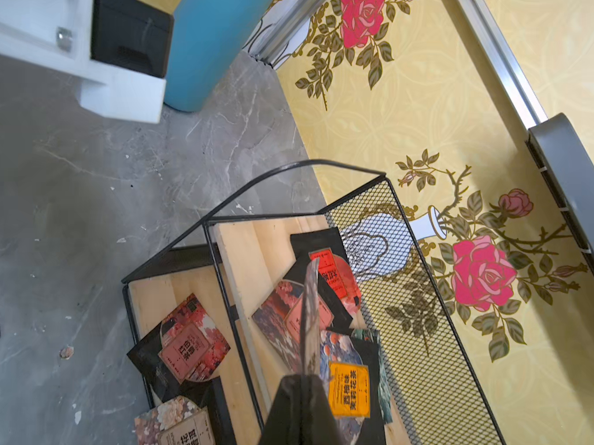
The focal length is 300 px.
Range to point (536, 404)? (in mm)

Somewhere near 532 millimeters.

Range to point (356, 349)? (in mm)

Somewhere near 274 millimeters.

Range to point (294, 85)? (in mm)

Somewhere near 740 millimeters.

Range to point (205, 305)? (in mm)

Somewhere near 361 millimeters.

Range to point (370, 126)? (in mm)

Somewhere near 646 millimeters.

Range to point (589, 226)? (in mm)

Somewhere near 352 millimeters.

